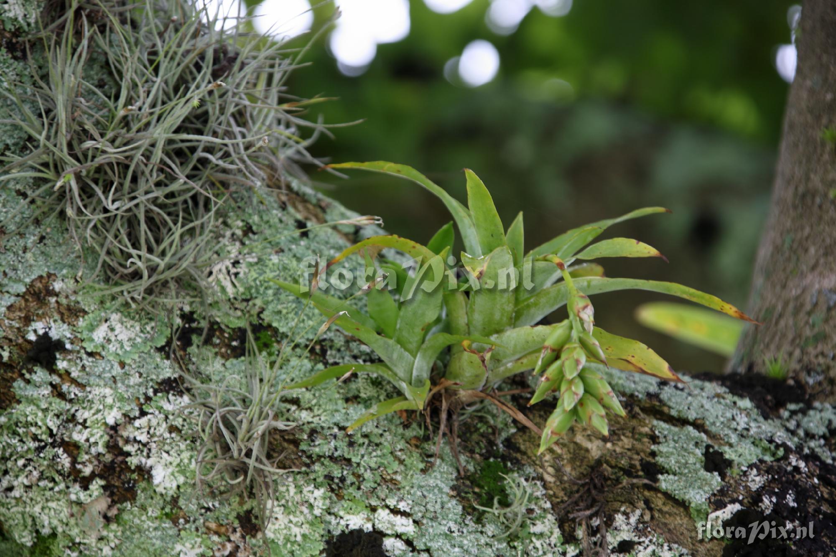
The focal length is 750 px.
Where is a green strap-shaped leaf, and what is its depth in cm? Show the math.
Position in the image: (609, 285)
Endpoints: (517, 305), (750, 317)
Size in the image = sqrt((750 - 517)**2 + (317 - 305)**2) = 233 px
Real size ~ 10.9 cm
Distance from the camera = focal length * real size / size in the image = 750 * 10.9 / 233 = 35.1 cm
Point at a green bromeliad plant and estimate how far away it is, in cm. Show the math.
Position in the image: (495, 312)
Endpoints: (277, 282), (749, 319)
Size in the image = sqrt((749 - 277)**2 + (319 - 282)**2) = 473 px
Real size ~ 22.2 cm
Distance from the camera = focal length * real size / size in the image = 750 * 22.2 / 473 = 35.2 cm
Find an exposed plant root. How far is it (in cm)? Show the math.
Position in the image: (454, 409)
Endpoints: (424, 418), (521, 412)
Size in the image = sqrt((521 - 424)**2 + (418 - 412)**2) = 97 px
Real size ~ 4.6 cm
Distance from the camera = focal length * real size / size in the image = 750 * 4.6 / 97 = 35.6 cm
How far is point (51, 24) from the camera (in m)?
0.367
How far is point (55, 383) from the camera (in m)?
0.332
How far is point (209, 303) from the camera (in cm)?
37.5
